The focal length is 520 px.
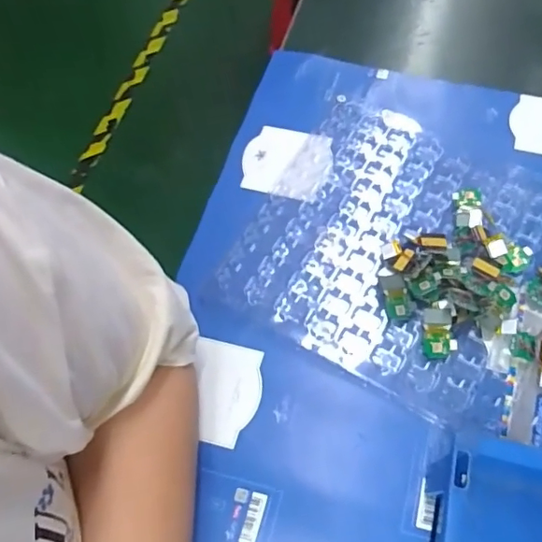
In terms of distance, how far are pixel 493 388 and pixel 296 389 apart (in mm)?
152

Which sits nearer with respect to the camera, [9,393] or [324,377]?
[9,393]

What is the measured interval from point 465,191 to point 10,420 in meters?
0.391

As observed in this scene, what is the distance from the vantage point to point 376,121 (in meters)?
0.515

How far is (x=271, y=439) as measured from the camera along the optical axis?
1.266 feet

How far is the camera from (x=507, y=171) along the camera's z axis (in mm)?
482

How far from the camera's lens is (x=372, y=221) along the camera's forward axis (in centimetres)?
46.3

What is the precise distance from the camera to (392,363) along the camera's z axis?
1.314 feet

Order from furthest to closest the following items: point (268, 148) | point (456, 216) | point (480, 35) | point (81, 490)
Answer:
1. point (480, 35)
2. point (268, 148)
3. point (456, 216)
4. point (81, 490)

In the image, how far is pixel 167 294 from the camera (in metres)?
0.323

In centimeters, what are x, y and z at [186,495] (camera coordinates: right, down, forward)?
(-5.4, 14.6, 33.7)

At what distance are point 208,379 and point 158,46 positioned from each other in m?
1.660

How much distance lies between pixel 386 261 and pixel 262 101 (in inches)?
8.98

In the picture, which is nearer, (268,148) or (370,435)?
(370,435)

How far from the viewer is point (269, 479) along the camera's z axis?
37.2 cm

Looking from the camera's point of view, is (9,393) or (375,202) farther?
(375,202)

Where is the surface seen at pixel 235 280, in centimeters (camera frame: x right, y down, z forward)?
(-2.8, 0.9, 44.1)

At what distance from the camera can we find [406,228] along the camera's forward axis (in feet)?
1.504

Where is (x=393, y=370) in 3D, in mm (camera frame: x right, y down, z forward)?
(96, 77, 397)

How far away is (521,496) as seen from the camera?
353 millimetres

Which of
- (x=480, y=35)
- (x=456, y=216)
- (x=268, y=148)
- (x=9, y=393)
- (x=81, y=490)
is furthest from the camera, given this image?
(x=480, y=35)

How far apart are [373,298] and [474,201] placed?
0.431ft

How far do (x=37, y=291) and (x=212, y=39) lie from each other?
5.981 feet
